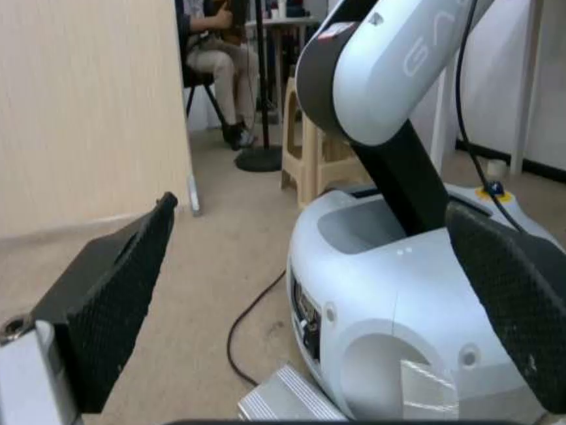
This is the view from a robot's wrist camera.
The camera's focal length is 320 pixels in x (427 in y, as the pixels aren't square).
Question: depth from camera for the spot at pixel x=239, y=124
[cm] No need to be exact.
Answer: Roughly 223 centimeters from the viewpoint.

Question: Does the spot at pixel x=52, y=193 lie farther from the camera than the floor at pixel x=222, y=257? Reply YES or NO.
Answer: YES

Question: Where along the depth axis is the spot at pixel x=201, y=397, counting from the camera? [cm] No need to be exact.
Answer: Looks like 65 centimeters.

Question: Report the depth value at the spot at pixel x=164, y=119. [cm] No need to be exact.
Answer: It's roughly 136 centimeters from the lens.

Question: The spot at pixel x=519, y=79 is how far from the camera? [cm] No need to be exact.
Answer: Approximately 150 centimeters.

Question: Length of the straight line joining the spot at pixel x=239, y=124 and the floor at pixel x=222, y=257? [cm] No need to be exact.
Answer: Around 128 centimeters, point to point.

